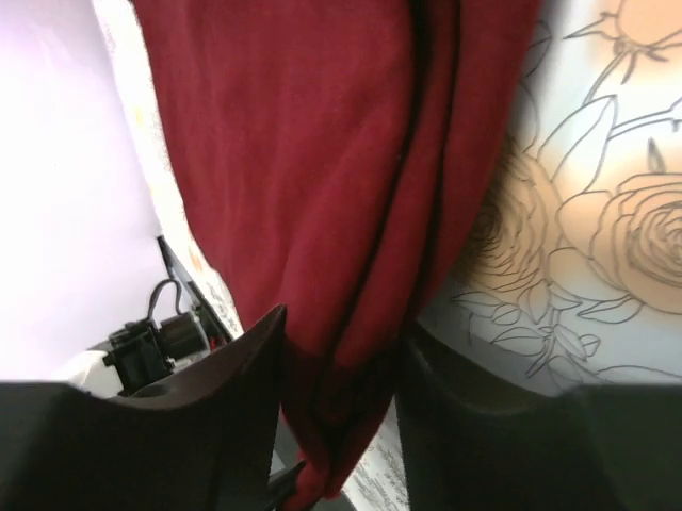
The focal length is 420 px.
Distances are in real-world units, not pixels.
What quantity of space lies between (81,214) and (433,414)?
2.663 ft

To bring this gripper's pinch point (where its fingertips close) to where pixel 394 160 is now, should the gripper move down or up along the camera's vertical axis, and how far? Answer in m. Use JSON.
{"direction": "up", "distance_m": 0.042}

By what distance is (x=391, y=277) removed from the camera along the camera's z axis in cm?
10.7

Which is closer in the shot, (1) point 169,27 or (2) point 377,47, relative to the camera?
(2) point 377,47

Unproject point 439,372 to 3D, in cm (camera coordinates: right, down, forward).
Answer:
(2.0, 2.3, 8.7)

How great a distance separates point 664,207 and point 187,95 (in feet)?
0.666

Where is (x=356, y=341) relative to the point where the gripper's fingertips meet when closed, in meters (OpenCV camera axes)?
(0.006, 0.004, -0.031)

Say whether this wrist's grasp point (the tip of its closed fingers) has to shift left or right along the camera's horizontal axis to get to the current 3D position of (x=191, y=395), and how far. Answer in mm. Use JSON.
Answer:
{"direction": "left", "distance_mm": 24}

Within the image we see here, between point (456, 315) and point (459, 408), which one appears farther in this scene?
point (456, 315)

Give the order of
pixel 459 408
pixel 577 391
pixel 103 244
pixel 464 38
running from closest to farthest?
pixel 577 391 → pixel 459 408 → pixel 464 38 → pixel 103 244

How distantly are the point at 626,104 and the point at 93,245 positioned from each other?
2.764 ft

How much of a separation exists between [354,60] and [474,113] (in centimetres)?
3.1

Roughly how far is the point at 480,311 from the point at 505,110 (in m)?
0.056

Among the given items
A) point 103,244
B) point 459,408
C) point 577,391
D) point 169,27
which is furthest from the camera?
point 103,244

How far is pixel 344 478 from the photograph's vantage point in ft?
0.464

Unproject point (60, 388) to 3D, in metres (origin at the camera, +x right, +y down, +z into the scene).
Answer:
(-0.023, 0.011, 0.034)

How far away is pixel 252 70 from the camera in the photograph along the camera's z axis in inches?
5.53

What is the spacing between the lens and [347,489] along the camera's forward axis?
0.279 metres

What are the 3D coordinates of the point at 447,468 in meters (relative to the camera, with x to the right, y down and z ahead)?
(0.016, 0.032, 0.064)

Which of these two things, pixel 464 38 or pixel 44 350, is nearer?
pixel 464 38

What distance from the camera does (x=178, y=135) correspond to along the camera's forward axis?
23.7 centimetres

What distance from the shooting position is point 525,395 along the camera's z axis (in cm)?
7.2

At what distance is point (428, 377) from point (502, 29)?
6.9 centimetres

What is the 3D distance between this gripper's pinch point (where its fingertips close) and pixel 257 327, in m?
0.037

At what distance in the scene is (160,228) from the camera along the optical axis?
803 millimetres

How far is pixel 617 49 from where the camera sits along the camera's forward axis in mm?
70

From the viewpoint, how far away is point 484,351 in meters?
0.122
